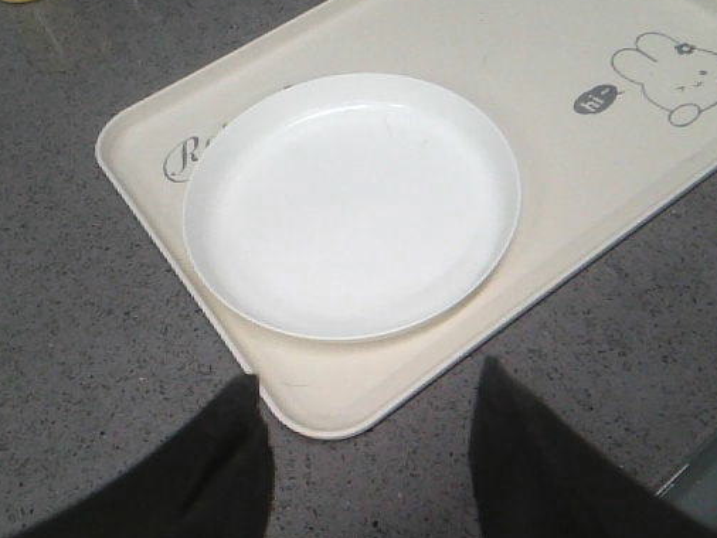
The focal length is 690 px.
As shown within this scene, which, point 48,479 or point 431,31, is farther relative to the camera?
point 431,31

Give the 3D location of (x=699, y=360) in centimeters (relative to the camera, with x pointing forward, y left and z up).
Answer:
(32.2, -15.9, -4.2)

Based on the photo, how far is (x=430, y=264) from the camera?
36.3 cm

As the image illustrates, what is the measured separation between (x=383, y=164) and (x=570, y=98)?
0.402 feet

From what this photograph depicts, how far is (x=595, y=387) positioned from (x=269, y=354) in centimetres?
15.7

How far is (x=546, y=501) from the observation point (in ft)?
0.291

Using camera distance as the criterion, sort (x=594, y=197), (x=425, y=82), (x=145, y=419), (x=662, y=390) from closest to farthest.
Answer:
(x=662, y=390) < (x=145, y=419) < (x=594, y=197) < (x=425, y=82)

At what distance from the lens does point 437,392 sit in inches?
12.93

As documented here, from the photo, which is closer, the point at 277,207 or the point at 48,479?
the point at 48,479

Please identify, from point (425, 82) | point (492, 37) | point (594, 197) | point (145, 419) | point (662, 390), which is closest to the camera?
point (662, 390)

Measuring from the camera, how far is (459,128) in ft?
1.326

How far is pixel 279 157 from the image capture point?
41.9 centimetres

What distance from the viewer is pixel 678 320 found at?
1.095 feet

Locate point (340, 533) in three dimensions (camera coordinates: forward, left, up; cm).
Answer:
(29.9, 0.7, -11.3)

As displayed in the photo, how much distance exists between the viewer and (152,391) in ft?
1.141

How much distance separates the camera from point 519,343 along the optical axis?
1.107 ft

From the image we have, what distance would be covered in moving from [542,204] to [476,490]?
10.67 inches

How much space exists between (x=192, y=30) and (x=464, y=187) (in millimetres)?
249

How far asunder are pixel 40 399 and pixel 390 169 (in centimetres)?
22.1

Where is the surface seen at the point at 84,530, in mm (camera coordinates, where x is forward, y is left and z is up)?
(72, 28, -27)

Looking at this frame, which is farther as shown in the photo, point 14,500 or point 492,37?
point 492,37

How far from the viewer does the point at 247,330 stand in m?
0.357

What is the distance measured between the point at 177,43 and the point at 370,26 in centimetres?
13.8
